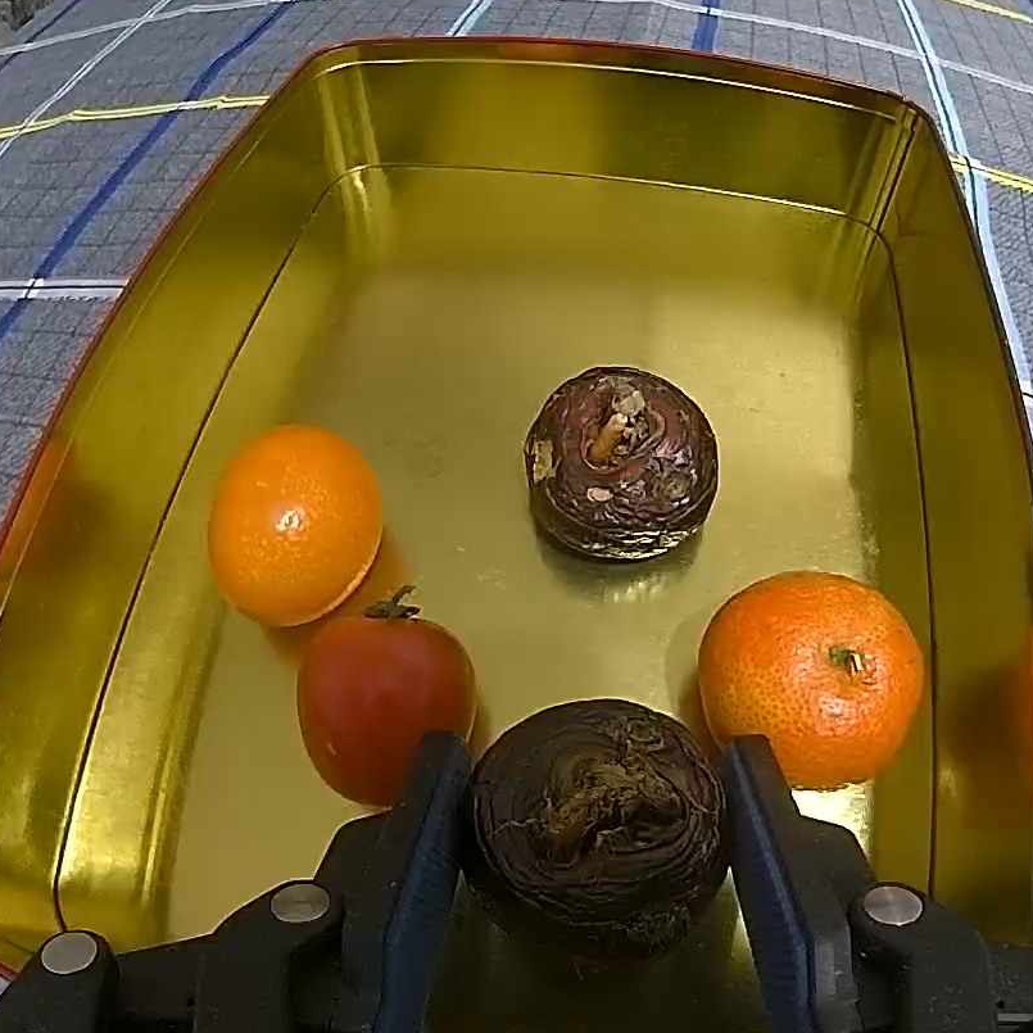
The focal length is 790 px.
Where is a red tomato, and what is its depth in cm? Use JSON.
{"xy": [384, 694], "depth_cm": 12.3}
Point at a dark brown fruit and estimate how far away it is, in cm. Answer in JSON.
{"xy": [598, 823], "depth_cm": 9.5}
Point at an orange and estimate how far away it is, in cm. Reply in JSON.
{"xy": [810, 678], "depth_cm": 12.2}
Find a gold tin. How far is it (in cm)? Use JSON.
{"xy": [589, 117], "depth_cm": 20.4}
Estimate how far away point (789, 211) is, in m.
0.22
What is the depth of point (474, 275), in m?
0.20
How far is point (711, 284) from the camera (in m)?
0.21
